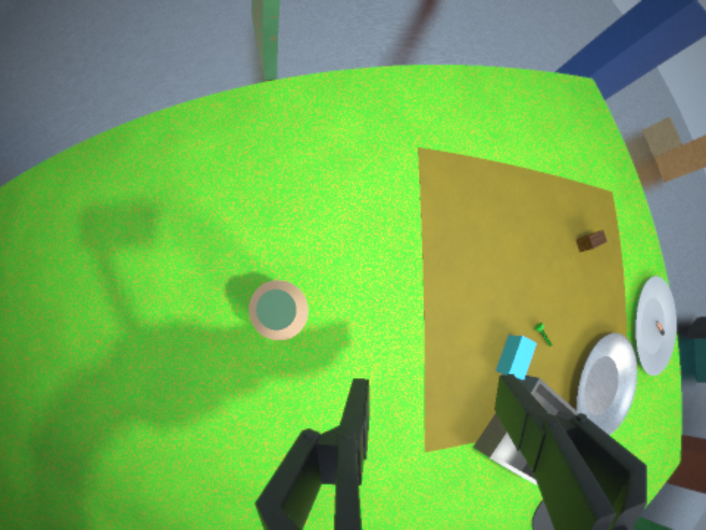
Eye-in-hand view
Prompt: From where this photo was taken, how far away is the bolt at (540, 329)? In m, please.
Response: 0.405 m

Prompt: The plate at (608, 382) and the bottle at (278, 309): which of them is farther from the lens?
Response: the plate

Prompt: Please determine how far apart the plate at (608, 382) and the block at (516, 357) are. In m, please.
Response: 0.261 m

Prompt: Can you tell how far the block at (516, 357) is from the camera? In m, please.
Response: 0.372 m

